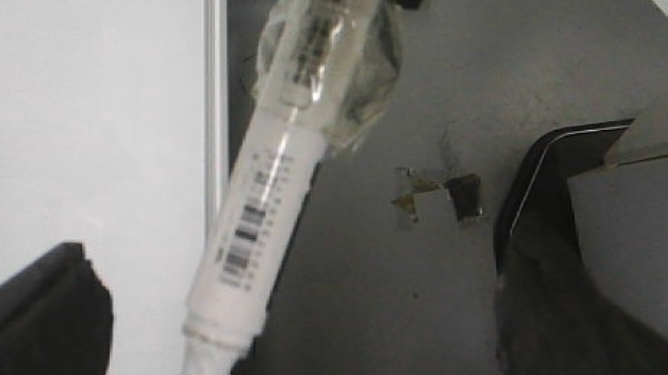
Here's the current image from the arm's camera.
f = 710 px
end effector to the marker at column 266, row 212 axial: 0.019 m
